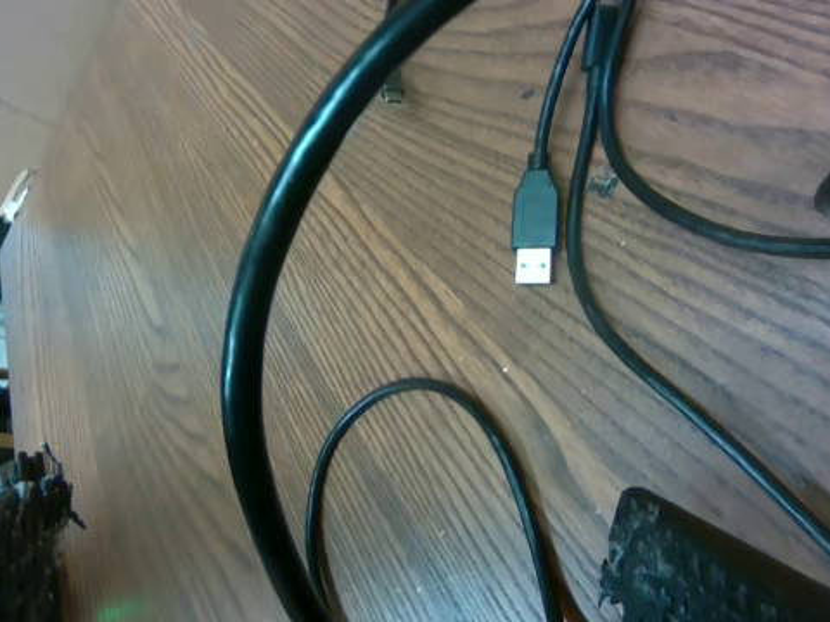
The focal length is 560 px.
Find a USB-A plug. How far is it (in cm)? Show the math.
Pixel: (536, 213)
Endpoints: (536, 168), (536, 284)
Apparent size = 284 - 168 = 116 px
Physical size ≈ 4.3 cm
Depth = focal length · physical size / apparent size = 560 · 4.3 / 116 = 20.8 cm
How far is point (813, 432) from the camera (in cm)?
14.3
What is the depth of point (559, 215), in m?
0.20
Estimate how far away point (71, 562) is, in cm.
41.4
